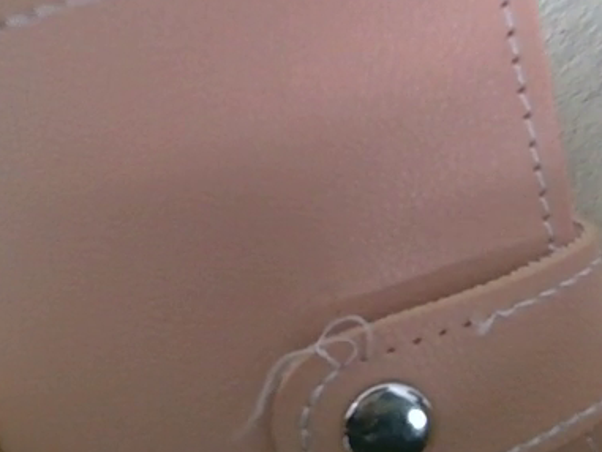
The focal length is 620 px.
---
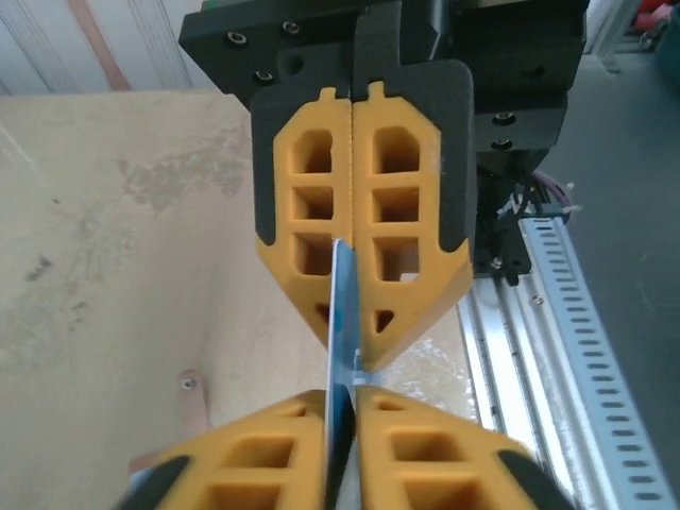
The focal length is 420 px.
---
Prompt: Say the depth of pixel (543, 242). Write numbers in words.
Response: seventeen inches

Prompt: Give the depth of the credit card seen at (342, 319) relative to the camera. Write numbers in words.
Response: three inches

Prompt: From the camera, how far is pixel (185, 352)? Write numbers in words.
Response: fifteen inches

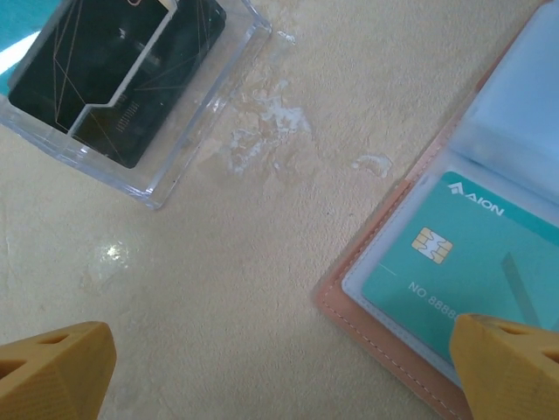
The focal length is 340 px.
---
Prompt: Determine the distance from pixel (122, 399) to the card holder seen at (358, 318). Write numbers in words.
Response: four inches

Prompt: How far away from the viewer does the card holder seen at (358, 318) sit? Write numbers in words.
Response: five inches

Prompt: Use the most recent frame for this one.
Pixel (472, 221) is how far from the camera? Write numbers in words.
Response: four inches

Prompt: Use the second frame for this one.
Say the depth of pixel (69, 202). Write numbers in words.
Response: nineteen inches

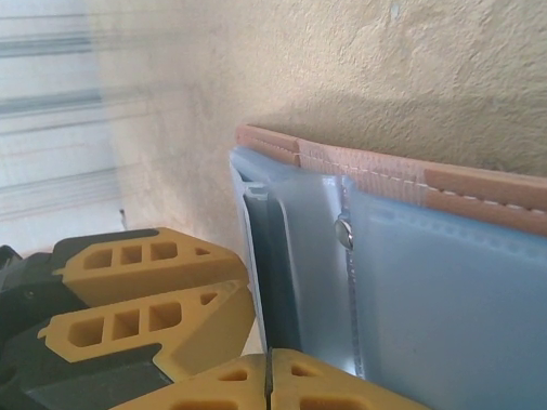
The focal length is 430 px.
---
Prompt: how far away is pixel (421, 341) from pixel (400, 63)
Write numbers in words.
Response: two inches

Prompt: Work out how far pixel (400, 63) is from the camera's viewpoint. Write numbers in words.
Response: three inches

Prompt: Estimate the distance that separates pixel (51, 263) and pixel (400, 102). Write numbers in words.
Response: five inches

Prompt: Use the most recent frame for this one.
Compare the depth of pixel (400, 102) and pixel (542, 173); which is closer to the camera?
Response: pixel (542, 173)

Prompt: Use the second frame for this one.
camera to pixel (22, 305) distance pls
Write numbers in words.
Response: sixteen inches

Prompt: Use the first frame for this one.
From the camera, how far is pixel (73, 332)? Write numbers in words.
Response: three inches

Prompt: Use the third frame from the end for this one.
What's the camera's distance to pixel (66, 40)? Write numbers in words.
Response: twenty-five inches

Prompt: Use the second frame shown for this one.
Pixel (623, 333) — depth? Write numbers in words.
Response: fifteen inches

